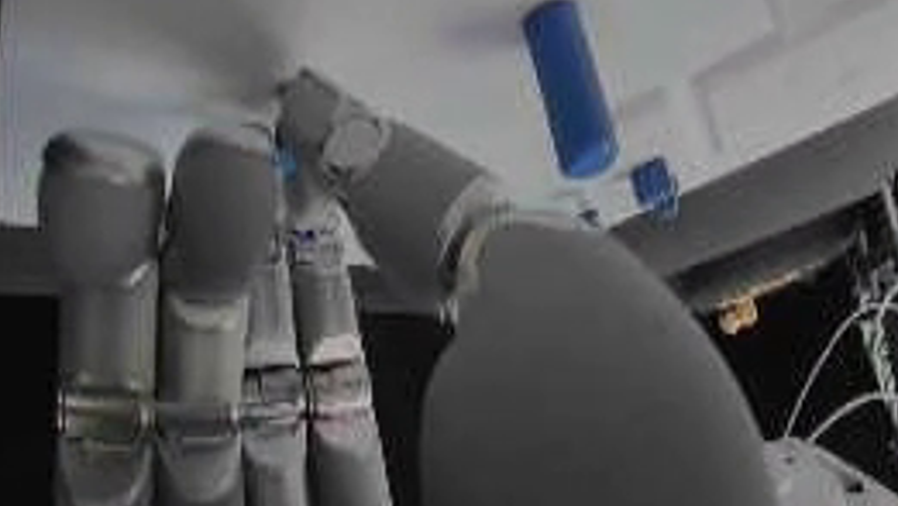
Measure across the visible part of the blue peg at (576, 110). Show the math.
Physical span ≈ 4.1 cm
Endpoints: (547, 3), (594, 175)
Span in the image = √((594 − 547)² + (175 − 3)²) = 178 px
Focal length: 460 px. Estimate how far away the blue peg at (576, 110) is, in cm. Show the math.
Depth = focal length × physical span / span in the image = 460 × 4.1 / 178 = 10.6 cm
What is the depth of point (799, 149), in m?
0.27
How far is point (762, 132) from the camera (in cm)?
22.5
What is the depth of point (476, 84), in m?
0.16
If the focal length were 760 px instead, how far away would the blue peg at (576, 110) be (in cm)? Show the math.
Depth = focal length × physical span / span in the image = 760 × 4.1 / 178 = 17.5 cm
